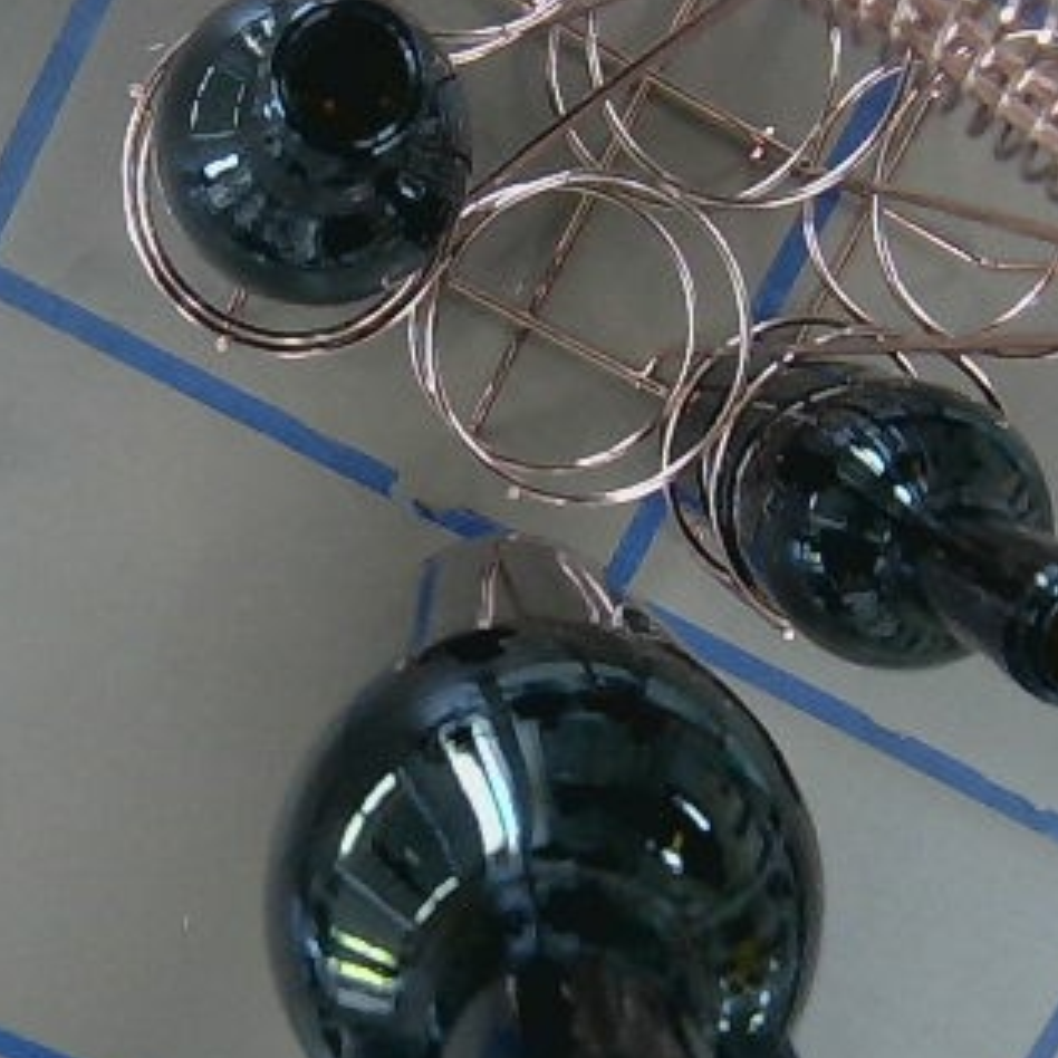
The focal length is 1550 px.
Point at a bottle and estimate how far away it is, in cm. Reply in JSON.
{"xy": [306, 108], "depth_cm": 25.2}
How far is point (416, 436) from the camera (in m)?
0.520
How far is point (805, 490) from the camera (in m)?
0.377
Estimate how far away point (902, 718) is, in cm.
55.9
